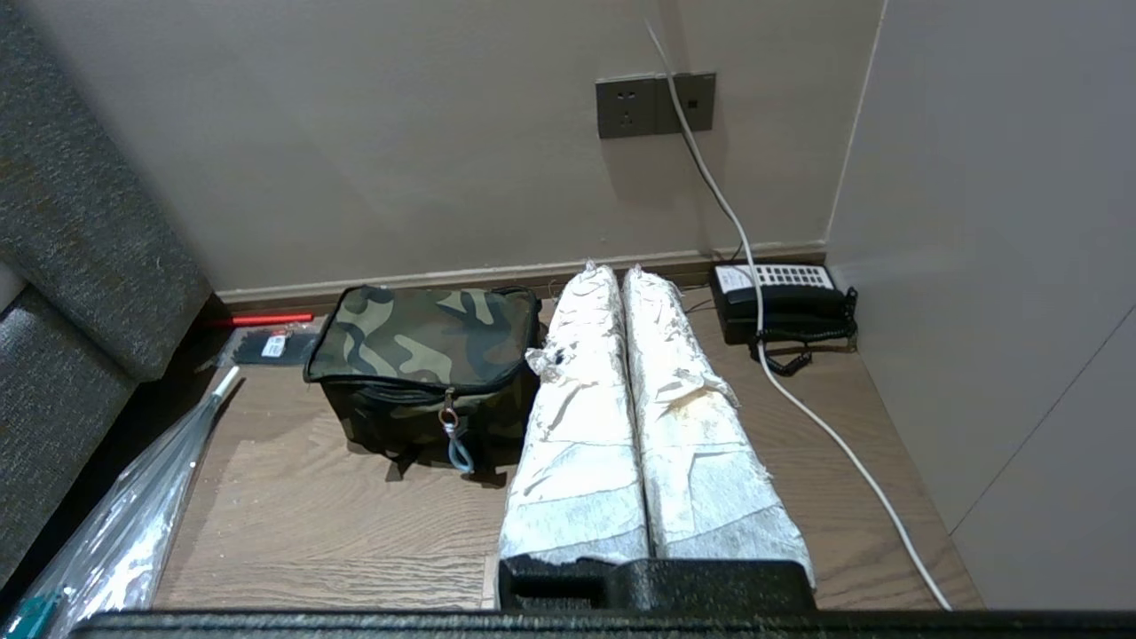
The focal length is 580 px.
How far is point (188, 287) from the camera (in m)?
0.99
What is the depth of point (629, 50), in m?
0.80
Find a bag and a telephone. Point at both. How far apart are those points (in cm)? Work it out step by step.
Bag: at (423, 375), depth ≈ 77.8 cm
Telephone: at (810, 311), depth ≈ 94.5 cm
Difference across the image ≈ 60.1 cm
Depth difference = 94.5 − 77.8 = 16.7 cm
Straight-line distance = √(difference across the image² + depth difference²) = √(60.1² + 16.7²) = 62.4 cm
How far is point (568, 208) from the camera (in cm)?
98.5
